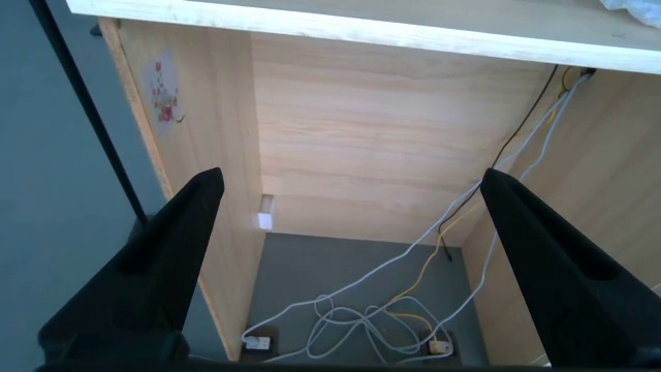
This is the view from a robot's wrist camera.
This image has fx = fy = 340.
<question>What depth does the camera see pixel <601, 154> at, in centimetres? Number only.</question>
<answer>74.9</answer>
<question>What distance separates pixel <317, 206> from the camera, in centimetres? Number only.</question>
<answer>121.2</answer>
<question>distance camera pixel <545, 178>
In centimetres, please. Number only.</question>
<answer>91.0</answer>
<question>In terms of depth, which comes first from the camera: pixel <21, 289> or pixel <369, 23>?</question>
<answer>pixel <369, 23></answer>
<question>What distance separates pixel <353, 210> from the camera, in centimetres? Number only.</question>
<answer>122.2</answer>
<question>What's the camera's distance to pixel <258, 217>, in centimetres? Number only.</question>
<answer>110.8</answer>
